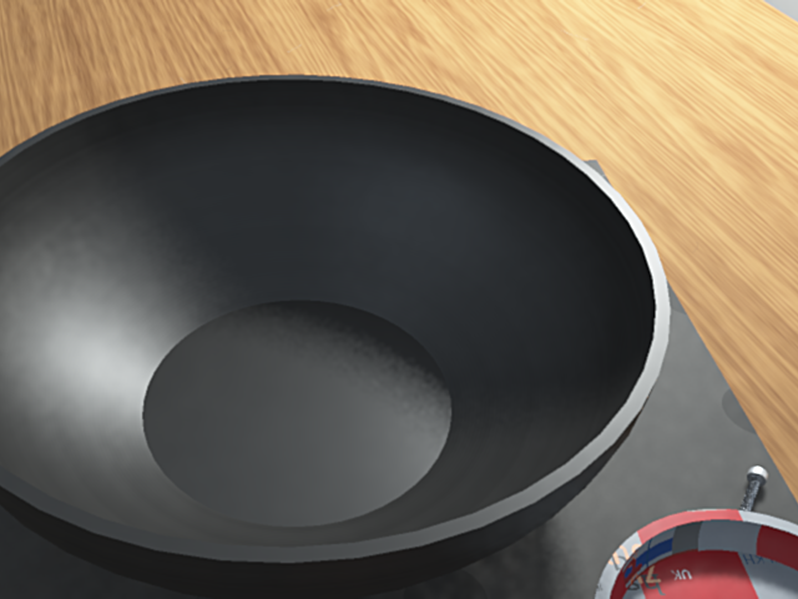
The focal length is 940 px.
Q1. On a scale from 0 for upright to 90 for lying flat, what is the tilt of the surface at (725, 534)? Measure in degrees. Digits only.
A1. 19

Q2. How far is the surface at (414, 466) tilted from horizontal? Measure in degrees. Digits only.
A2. 0

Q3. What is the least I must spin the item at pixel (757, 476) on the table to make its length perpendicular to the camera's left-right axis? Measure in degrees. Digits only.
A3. 27

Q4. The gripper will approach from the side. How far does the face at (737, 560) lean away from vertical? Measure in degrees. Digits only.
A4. 90

